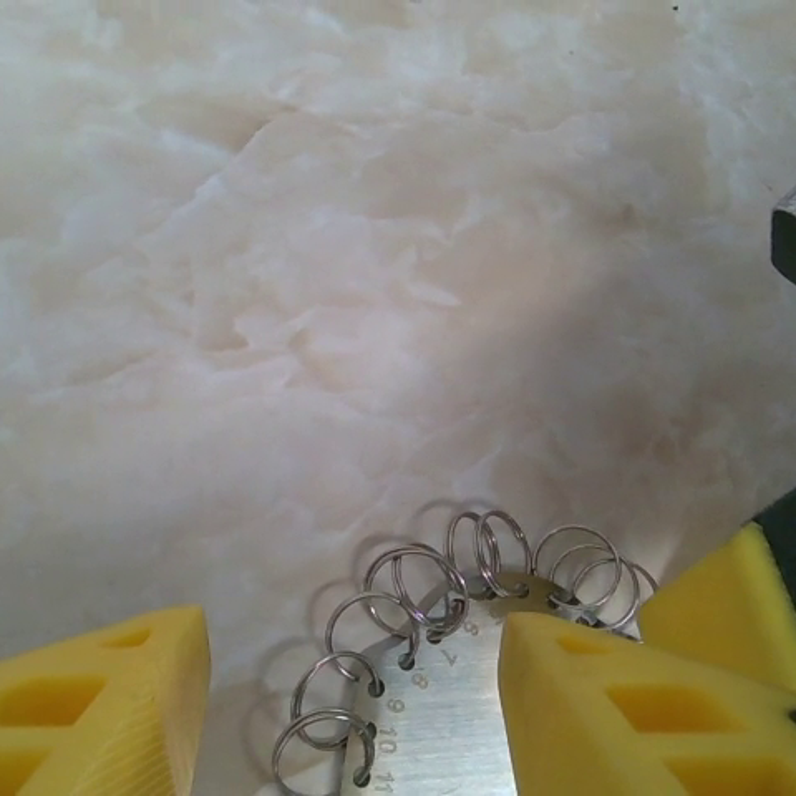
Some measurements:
The fingertips would draw level with the grey numbered metal plate @ (436, 717) after a forward move of 0.040 m.
Relative to the end effector, the grey numbered metal plate @ (436, 717) falls on the right.
Viewed through the wrist-mounted camera, the grey numbered metal plate @ (436, 717) is displaced vertically from the gripper's boresight by 0.067 m down.
